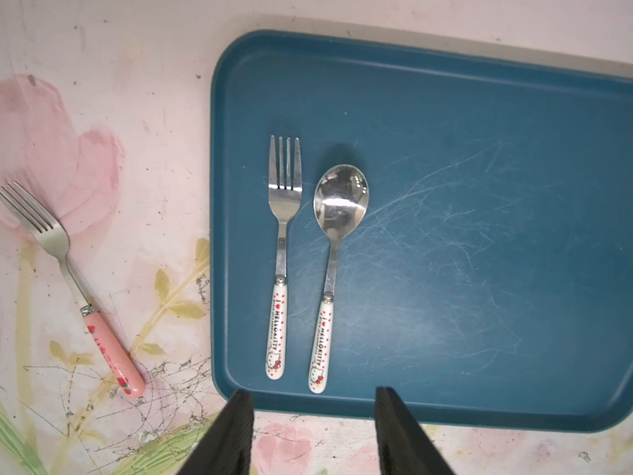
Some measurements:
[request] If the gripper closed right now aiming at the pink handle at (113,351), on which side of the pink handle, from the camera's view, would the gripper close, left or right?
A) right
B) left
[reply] A)
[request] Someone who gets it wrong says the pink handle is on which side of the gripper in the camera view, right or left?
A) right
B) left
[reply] A)
